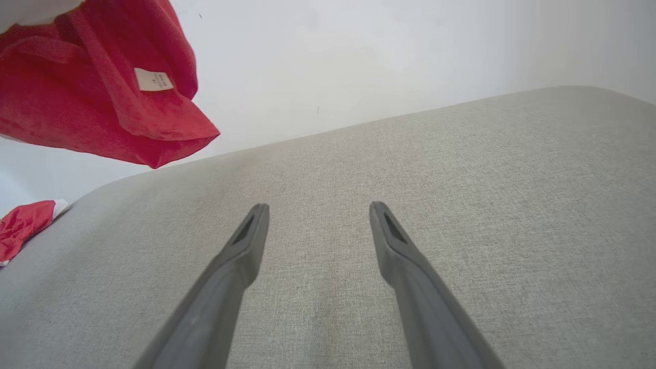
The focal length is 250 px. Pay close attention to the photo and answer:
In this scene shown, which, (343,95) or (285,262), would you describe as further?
(343,95)

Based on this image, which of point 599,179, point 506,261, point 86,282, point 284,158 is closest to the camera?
point 506,261

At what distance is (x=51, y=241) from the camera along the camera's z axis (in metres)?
0.377

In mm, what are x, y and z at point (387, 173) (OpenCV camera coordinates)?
(64, -33, 272)

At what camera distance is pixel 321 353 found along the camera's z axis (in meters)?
0.158

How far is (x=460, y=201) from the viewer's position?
21.6cm

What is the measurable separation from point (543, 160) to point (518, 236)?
104 millimetres

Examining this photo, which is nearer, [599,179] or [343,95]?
[599,179]

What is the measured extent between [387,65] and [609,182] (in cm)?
44.7

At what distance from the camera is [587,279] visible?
147 millimetres

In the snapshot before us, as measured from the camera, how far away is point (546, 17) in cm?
45.0

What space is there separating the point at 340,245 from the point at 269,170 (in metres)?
0.187

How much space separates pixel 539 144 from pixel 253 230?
301 millimetres

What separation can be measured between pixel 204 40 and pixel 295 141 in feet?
1.075

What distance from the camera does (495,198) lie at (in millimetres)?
210

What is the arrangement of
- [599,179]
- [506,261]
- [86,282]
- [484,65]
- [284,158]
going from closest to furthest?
1. [506,261]
2. [599,179]
3. [86,282]
4. [284,158]
5. [484,65]

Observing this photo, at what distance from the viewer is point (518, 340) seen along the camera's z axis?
0.136 m

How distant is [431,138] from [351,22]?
0.339 m

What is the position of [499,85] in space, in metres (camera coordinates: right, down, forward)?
(0.368, -0.255, 0.528)

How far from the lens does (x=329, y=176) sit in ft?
0.975

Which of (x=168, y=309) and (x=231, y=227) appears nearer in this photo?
(x=168, y=309)

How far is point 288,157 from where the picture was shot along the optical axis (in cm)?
37.9

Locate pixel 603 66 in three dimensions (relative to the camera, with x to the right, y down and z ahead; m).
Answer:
(0.570, -0.286, 0.483)
